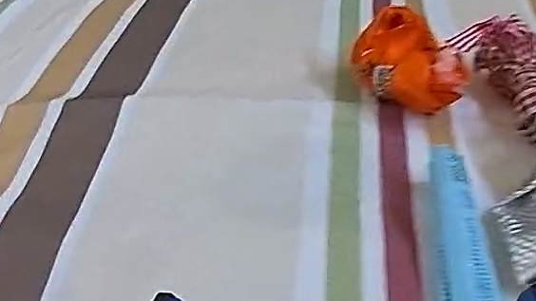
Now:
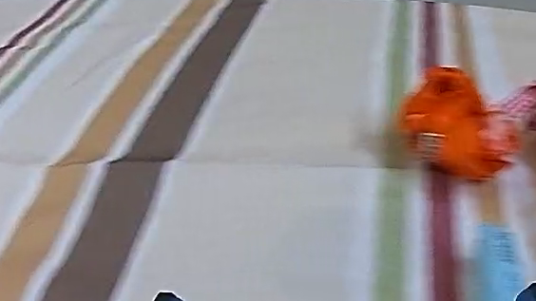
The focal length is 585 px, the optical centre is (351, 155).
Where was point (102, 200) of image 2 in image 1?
[61, 135]
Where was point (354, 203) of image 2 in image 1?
[308, 133]
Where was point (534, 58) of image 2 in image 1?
[484, 7]
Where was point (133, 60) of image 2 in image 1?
[91, 9]
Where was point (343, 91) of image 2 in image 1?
[297, 34]
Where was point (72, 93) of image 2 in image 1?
[31, 41]
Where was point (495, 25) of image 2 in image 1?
out of view
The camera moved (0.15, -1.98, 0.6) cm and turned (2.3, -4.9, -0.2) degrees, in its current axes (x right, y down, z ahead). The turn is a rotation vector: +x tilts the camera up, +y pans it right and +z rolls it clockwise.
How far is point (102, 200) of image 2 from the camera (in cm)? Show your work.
Match in image 1: (61, 135)
Lens distortion: too large to triangulate
Depth by eye ≈ 24.5 cm
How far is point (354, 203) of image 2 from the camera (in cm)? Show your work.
Match in image 1: (308, 133)
Lens distortion: small
Without the rotation = (308, 133) rotated by (-2.3, 4.9, 0.2) degrees = (358, 156)
Shift in y = 156 - 203 = -47 px
Pixels from centre = 156 - 155 = 1 px
Depth = (focal length × move down - pixels from centre × move ahead) / shift = (585 × (-1.98) - 1 × 0.6) / (-47) = (-1158.3 - 0.6) / (-47) = -1158.9 / (-47) = 24.7 cm
